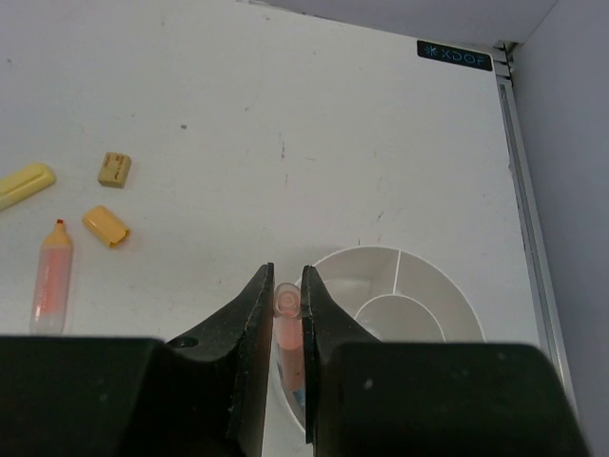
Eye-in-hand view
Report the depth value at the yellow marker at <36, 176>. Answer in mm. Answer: Approximately 344 millimetres
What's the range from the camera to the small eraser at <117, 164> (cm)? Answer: Approximately 36.4 centimetres
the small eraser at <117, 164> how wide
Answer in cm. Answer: Approximately 2.5 centimetres
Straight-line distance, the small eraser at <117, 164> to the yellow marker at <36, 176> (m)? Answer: Approximately 0.071 metres
